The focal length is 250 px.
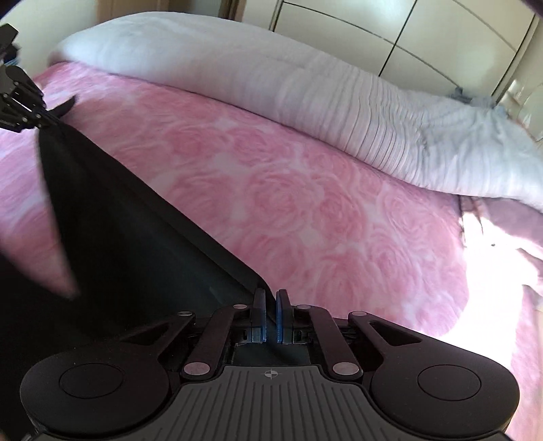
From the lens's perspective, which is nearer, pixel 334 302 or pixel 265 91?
pixel 334 302

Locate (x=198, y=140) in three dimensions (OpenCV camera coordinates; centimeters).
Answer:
(-14.6, -18.4, 45.6)

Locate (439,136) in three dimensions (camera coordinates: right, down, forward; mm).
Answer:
(417, -245, 497)

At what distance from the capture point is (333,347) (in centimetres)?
6.7

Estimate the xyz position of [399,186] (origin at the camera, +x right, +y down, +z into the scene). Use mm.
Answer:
(314, -121, 562)

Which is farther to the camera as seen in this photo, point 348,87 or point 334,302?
point 348,87

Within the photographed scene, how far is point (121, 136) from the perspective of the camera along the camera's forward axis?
1.342ft

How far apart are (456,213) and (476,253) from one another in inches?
5.70

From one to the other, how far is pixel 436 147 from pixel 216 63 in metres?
0.56

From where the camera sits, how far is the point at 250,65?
485 millimetres

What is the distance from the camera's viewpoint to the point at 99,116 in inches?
16.79

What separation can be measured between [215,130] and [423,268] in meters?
0.51

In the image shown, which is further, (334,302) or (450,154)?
(450,154)

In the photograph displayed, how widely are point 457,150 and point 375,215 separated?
0.28 meters

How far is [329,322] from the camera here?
8.5 cm

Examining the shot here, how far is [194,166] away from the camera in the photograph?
419 millimetres

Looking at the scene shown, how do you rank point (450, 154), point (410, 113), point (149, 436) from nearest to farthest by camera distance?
point (149, 436) → point (450, 154) → point (410, 113)

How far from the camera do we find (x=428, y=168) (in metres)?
0.50

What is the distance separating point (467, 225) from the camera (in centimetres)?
51.6

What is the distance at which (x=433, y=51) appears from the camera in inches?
42.96

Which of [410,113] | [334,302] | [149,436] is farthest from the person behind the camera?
[410,113]

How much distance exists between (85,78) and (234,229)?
2.341 ft

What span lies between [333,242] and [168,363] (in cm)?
37.2
